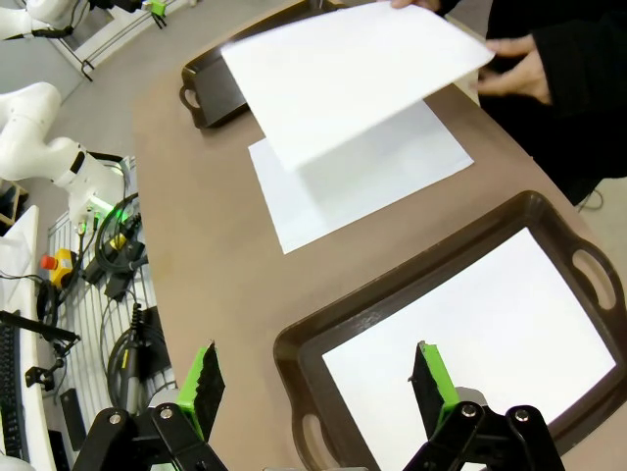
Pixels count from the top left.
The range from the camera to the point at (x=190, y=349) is 46.8 centimeters.
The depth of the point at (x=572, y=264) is 35.3 centimeters.
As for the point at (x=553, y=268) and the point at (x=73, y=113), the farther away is the point at (x=73, y=113).
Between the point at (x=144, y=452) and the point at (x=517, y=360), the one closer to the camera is the point at (x=144, y=452).
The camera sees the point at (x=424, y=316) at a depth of 39.2 centimeters.
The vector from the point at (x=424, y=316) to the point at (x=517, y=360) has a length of 12.3 centimeters.
